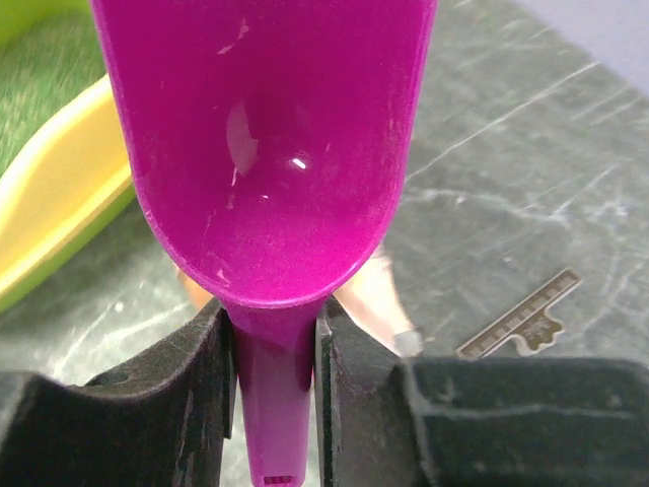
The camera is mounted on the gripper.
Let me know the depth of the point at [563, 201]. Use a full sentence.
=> Relative to the camera, the point at [563, 201] sits at a depth of 484 mm.
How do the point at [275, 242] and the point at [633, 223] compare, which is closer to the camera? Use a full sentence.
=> Checking the point at [275, 242] against the point at [633, 223], the one with less depth is the point at [275, 242].
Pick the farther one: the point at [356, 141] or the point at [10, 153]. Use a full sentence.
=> Of the pair the point at [356, 141] and the point at [10, 153], the one farther out is the point at [10, 153].
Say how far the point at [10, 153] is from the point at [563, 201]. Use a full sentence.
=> The 3D distance between the point at [10, 153] and the point at [563, 201] comes to 578 mm.
